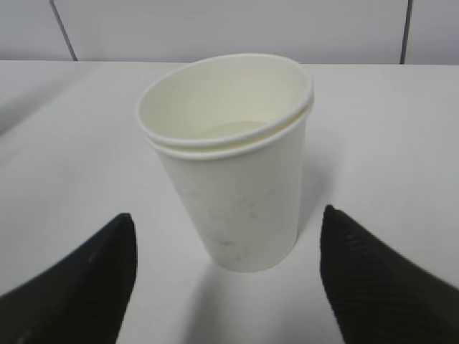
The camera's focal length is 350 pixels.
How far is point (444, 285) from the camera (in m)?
0.076
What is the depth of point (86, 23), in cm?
44.7
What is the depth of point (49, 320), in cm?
6.5
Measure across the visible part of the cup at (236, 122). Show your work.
Actual span ≈ 10.1 cm
Endpoints: (203, 60), (297, 235)
Span in the image = √((297 - 203)² + (235 - 60)²) = 199 px
